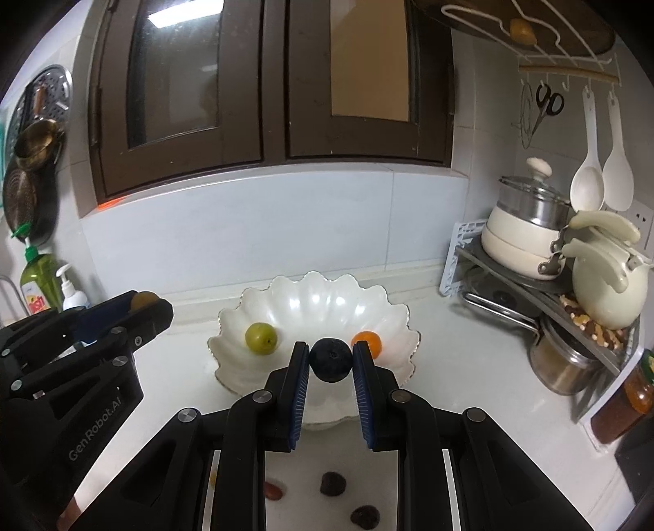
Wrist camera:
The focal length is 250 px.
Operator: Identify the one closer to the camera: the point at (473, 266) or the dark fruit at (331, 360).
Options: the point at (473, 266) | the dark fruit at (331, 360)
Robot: the dark fruit at (331, 360)
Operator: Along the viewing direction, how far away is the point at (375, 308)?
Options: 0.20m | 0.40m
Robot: 0.40m
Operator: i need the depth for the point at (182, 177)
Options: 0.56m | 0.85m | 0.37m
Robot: 0.37m
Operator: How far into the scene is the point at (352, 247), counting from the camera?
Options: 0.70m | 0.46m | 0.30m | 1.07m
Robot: 0.46m
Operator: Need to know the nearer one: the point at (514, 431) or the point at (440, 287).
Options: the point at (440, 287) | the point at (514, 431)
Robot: the point at (514, 431)
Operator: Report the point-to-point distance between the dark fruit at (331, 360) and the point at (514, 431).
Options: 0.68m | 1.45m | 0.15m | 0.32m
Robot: 0.32m
